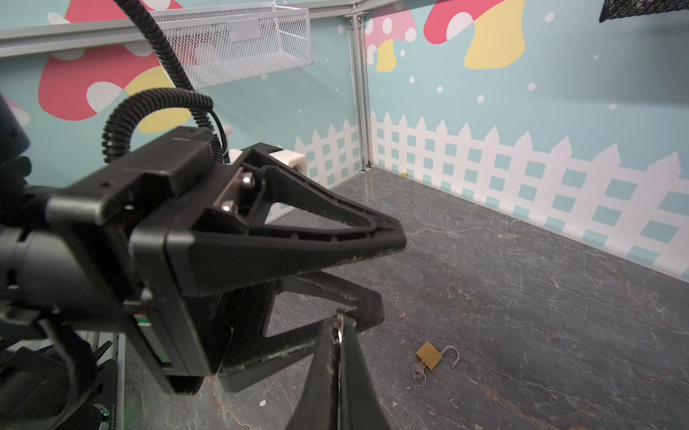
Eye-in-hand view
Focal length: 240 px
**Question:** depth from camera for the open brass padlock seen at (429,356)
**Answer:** 32 centimeters

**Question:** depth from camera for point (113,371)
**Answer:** 36 centimeters

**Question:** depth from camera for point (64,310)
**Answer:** 8 centimeters

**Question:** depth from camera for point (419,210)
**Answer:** 58 centimeters

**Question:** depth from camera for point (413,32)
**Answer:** 57 centimeters

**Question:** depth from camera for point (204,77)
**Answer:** 40 centimeters

